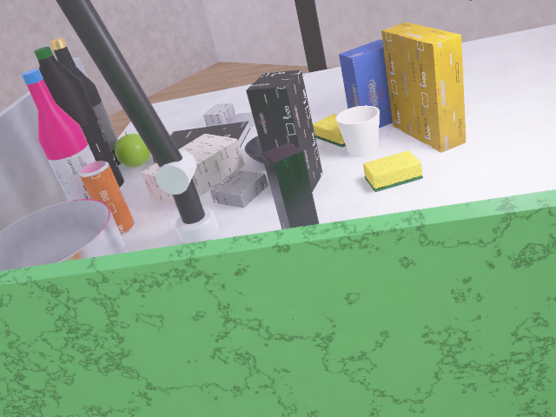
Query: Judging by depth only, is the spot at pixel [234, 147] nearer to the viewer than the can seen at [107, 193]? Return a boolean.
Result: False
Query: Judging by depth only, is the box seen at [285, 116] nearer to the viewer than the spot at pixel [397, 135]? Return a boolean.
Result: True
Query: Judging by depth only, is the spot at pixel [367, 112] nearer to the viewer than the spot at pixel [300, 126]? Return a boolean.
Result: False
